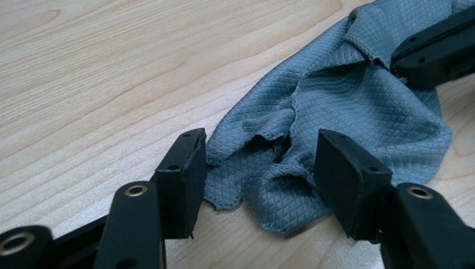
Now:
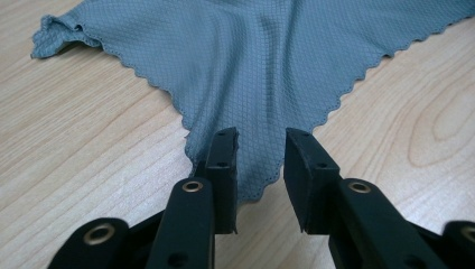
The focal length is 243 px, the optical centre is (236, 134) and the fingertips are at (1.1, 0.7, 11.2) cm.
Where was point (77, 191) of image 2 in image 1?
[68, 159]
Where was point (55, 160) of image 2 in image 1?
[50, 127]
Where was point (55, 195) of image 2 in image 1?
[43, 161]
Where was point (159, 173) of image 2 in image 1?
[159, 152]
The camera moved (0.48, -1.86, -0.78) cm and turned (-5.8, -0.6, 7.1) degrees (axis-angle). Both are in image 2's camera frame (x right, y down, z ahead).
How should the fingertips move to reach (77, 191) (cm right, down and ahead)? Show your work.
Same point in image 1: (68, 159)
Lens distortion: small
Without the rotation = (68, 159) rotated by (5.8, 0.6, -7.1) degrees = (76, 154)
Shift in y = 154 − 191 = -37 px
Pixels from centre = 154 − 134 = 20 px
Depth = (focal length × move down − pixels from centre × move ahead) / shift = (243 × (-1.86) − 20 × (-0.78)) / (-37) = (-451.98 − (-15.6)) / (-37) = -436.38 / (-37) = 11.8 cm
Right of the camera = (x − centre x) × depth / focal length = (77 − 236) × 11.8 / 243 = -7.7 cm
Down from the camera = (y − centre y) × depth / focal length = (191 − 134) × 11.8 / 243 = 2.8 cm
Offset = (right, down, depth) − fingertips = (-7.7, 2.8, 11.8) − (1.1, 0.7, 11.2) = (-8.8, 2.1, 0.6) cm
Between the fingers? no
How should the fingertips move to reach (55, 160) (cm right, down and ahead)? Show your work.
Same point in image 1: (50, 127)
Lens distortion: small
Without the rotation = (50, 127) rotated by (5.8, 0.6, -7.1) degrees = (52, 125)
Shift in y = 125 − 160 = -35 px
Pixels from centre = 125 − 134 = -9 px
Depth = (focal length × move down − pixels from centre × move ahead) / shift = (243 × (-1.86) − (-9) × (-0.78)) / (-35) = (-451.98 − 7.02) / (-35) = -459 / (-35) = 13.1 cm
Right of the camera ≈ -9.9 cm
Down from the camera ≈ 1.5 cm
Offset = (right, down, depth) − fingertips = (-9.9, 1.5, 13.1) − (1.1, 0.7, 11.2) = (-11.0, 0.8, 1.9) cm
Between the fingers? no
